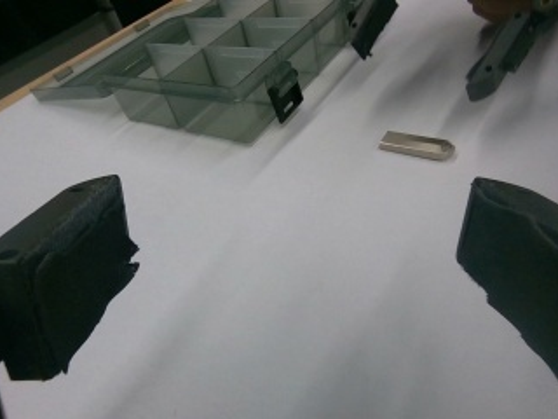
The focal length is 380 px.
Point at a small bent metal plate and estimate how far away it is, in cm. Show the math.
Position in the image: (426, 147)
Edge pixels: (381, 140), (452, 152)
Apparent size = sqrt((452 - 381)**2 + (152 - 140)**2) = 72 px
Real size ~ 3.8 cm
Distance from the camera = focal length * real size / apparent size = 380 * 3.8 / 72 = 20.1 cm
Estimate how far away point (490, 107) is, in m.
0.22
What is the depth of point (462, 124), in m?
0.22
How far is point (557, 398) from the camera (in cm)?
11.6
